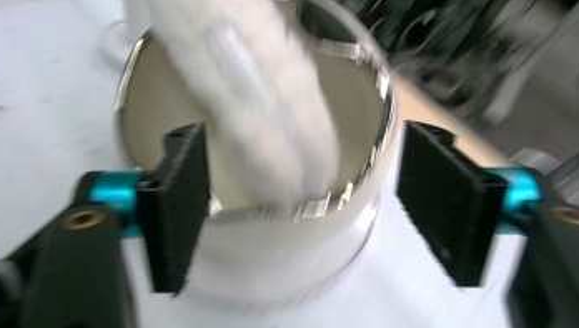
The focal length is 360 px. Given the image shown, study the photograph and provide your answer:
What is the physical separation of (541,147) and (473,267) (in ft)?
5.288

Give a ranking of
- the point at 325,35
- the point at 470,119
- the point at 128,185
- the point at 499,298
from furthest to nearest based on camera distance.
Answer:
1. the point at 470,119
2. the point at 499,298
3. the point at 325,35
4. the point at 128,185

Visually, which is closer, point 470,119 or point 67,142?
point 67,142

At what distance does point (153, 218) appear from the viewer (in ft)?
0.240

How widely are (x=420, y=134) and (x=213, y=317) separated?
14.4 cm

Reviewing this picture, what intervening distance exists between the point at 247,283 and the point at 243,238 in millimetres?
63

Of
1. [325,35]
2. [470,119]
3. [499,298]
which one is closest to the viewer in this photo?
[325,35]

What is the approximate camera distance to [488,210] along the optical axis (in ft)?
0.255

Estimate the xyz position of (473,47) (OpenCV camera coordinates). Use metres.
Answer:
(0.840, -0.533, 1.687)

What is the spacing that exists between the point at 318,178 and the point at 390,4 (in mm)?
1490

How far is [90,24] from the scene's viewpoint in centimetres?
29.6

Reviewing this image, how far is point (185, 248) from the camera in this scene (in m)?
0.081

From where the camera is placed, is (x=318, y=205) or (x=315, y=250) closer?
(x=318, y=205)

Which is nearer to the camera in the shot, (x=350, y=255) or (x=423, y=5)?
(x=350, y=255)

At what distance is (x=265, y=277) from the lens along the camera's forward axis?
0.192 metres

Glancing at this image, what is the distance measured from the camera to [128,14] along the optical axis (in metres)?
0.255

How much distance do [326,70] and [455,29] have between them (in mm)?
1543

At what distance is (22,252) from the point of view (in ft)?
0.205

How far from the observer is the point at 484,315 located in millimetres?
224

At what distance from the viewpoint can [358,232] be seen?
0.223 metres

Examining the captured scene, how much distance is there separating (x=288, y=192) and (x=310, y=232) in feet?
0.062

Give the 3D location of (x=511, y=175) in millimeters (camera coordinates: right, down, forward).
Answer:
(50, 3, 83)

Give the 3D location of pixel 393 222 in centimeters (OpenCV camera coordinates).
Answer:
(7.1, 4.0, 24.9)
